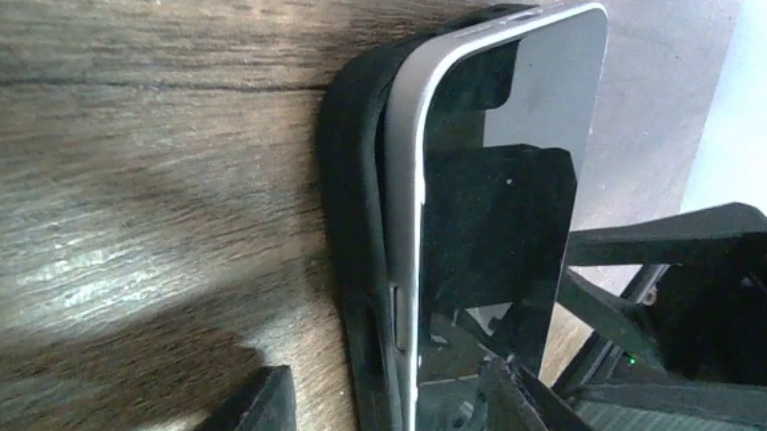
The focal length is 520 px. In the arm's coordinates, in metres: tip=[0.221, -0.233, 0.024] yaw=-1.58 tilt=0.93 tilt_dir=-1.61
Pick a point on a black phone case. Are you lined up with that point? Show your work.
Black phone case: pixel (348, 141)
Going straight down, the gripper lands at: (317, 353)
Gap right in the image ≈ 0.003 m
Gap up in the image ≈ 0.046 m
Image right, in the arm's axes = (cos(yaw), sin(yaw)) = (cos(-1.58), sin(-1.58)) = (-0.009, -1.000)
Image up, in the arm's axes = (-sin(yaw), cos(yaw)) = (1.000, -0.009)
Move = gap right × image right + gap up × image up = 0.003 × (-0.009, -1.000) + 0.046 × (1.000, -0.009) = (0.046, -0.003) m
New position = tip + move = (0.221, -0.233) + (0.046, -0.003) = (0.267, -0.236) m
Length of the move = √(0.046² + (-0.003)²) = 0.046 m
Lined up (within 0.02 m)? 0.046 ≥ 0.02, so no
